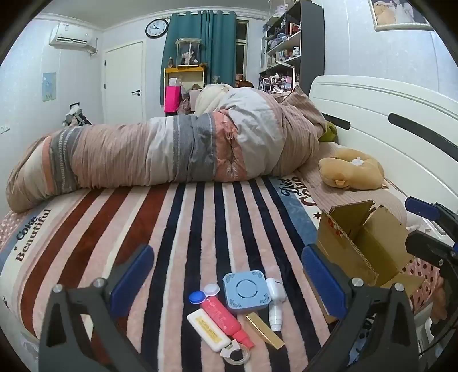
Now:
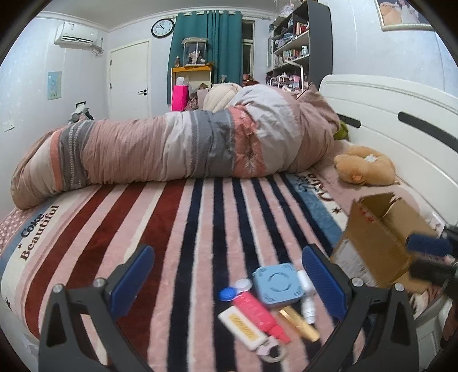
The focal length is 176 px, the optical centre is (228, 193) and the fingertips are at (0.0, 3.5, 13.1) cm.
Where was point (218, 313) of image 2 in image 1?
[187, 315]
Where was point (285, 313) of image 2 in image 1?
[251, 319]
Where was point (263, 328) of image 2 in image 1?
[227, 332]
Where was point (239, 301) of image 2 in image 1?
[206, 304]
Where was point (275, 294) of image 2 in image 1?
[241, 300]
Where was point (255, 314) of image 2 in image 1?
[220, 318]
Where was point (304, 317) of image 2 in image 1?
[270, 324]
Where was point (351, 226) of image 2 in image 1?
[321, 237]
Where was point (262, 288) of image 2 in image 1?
[229, 294]
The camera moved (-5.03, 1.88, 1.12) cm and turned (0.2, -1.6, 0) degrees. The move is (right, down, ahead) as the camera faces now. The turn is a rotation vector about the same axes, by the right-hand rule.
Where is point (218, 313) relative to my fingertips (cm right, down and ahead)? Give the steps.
In image 1: (187, 315)
Lens distortion: too large to triangulate
Depth by eye ≈ 24.7 cm
Right of the camera ≈ -1.6 cm
Down from the camera ≈ 20.3 cm
From the fingertips = (right, down, depth) - fingertips = (-1.6, 20.3, 24.7) - (0.0, 3.5, 13.1) = (-1.6, 16.8, 11.6) cm
Between the fingers? no
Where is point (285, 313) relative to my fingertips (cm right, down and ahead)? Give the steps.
In image 1: (251, 319)
Lens distortion: too large to triangulate
Depth by eye ≈ 23.7 cm
Right of the camera ≈ 9.8 cm
Down from the camera ≈ 20.4 cm
From the fingertips = (right, down, depth) - fingertips = (9.8, 20.4, 23.7) - (0.0, 3.5, 13.1) = (9.8, 16.9, 10.6) cm
Between the fingers? no
